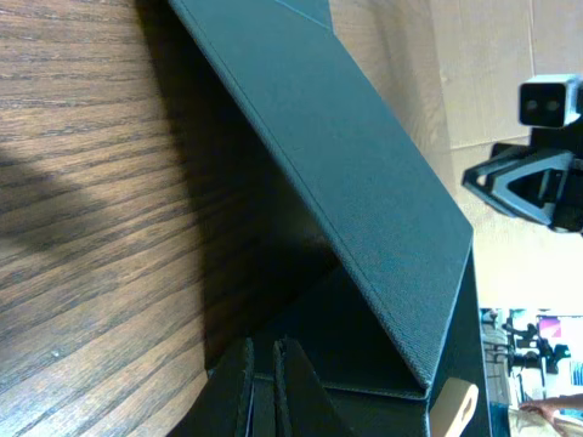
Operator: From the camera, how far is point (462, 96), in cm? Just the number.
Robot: 87.1
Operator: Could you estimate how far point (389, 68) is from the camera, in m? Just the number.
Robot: 0.465
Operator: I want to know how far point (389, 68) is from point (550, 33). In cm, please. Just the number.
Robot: 53.0
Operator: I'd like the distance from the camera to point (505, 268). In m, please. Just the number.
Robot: 1.015
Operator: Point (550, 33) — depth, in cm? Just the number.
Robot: 78.2
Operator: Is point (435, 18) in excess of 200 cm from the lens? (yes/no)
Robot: No.
